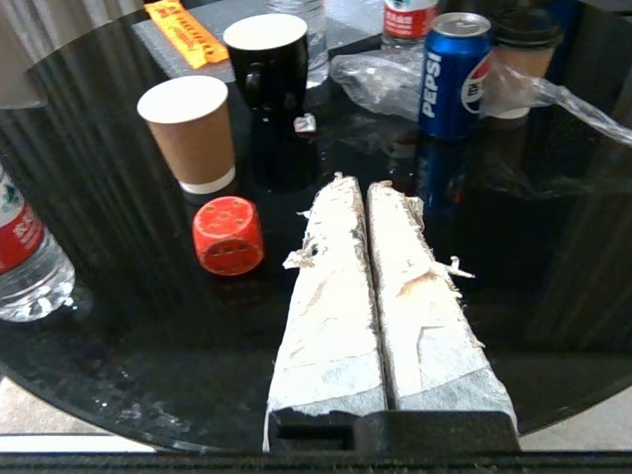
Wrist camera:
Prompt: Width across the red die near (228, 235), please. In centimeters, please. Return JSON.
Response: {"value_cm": 5.3}

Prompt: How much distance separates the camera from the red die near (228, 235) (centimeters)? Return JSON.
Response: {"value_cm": 34.9}

